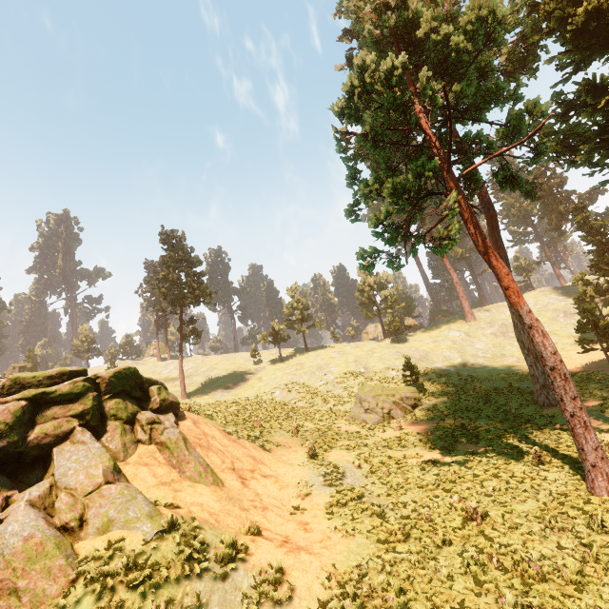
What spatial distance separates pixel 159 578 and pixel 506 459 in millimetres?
14929

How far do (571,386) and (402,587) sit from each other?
958 centimetres

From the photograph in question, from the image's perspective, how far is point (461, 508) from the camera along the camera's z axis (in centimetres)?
1128

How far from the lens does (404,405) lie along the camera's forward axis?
24.1 metres

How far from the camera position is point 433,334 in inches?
2103

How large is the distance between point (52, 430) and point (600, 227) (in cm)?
5237

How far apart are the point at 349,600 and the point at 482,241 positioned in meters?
13.7

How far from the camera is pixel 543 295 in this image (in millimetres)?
57406

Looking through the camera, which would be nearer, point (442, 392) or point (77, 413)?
point (77, 413)

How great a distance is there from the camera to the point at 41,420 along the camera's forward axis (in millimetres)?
10906

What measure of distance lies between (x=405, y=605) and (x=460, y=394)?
21.5 meters

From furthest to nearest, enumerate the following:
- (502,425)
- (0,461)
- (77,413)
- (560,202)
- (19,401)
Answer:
(560,202), (502,425), (77,413), (19,401), (0,461)

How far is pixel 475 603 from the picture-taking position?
7086 millimetres

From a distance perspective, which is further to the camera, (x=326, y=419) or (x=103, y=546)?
(x=326, y=419)

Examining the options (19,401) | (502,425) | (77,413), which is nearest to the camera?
(19,401)

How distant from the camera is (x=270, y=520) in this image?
36.3 ft

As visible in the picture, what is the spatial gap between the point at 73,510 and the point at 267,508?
6.32 meters

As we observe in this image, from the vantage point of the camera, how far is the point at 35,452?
409 inches

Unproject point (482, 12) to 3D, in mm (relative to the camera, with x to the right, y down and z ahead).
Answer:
(7750, -12669, 13227)

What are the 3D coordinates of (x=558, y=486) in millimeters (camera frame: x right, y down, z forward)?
(9851, 7078, 11828)

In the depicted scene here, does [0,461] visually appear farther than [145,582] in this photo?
Yes

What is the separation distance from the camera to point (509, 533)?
9742 mm

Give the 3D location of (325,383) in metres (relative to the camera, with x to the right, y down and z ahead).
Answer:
(2.50, 9.26, 35.50)
